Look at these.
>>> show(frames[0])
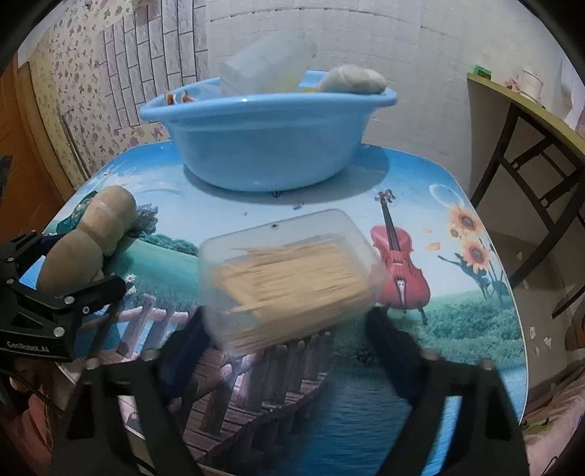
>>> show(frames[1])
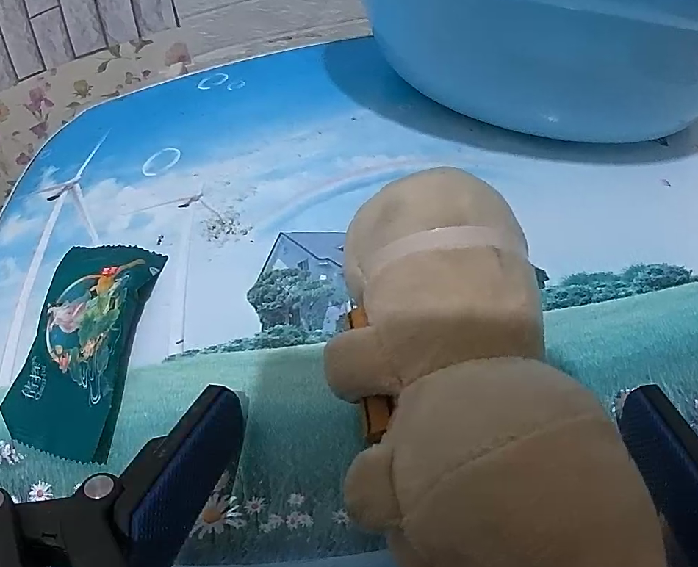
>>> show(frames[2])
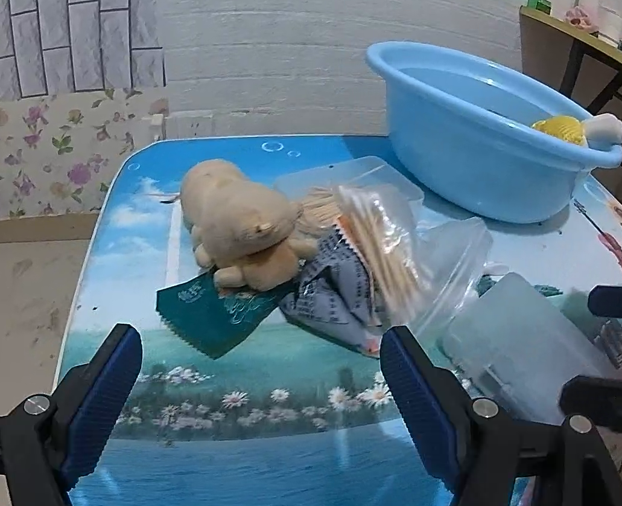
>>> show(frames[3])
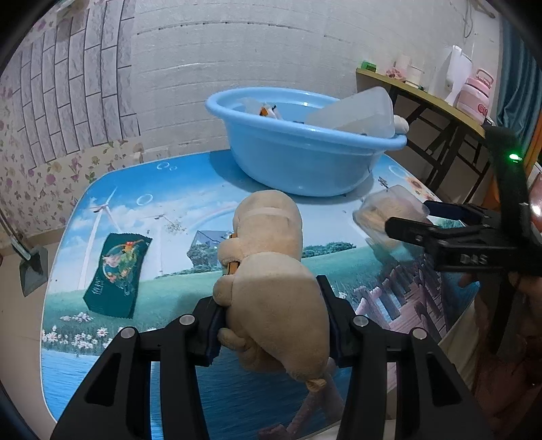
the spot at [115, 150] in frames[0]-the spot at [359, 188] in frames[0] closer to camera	spot at [359, 188] in frames[0]
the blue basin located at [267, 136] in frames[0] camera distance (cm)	13.5
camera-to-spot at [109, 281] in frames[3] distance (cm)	12.6
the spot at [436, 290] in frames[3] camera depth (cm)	15.6
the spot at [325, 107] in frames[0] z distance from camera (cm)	10.6
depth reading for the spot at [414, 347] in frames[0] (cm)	7.3
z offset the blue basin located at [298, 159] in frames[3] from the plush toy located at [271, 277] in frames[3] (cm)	9.9
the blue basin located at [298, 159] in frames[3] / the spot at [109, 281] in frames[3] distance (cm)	19.7
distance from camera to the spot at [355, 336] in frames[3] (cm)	6.8
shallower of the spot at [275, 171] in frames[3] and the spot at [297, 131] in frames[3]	spot at [297, 131] in frames[3]
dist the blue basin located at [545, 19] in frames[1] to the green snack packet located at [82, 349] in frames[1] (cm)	18.3
